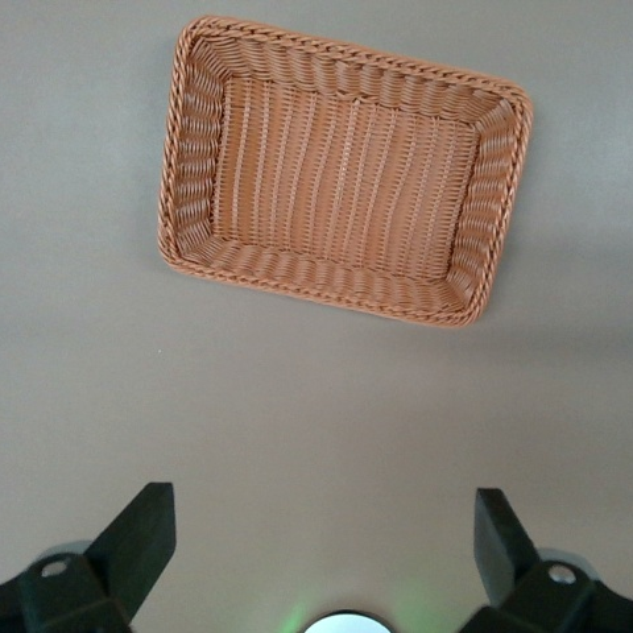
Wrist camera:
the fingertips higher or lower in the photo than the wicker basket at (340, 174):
lower
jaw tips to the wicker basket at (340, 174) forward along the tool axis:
40.9 centimetres
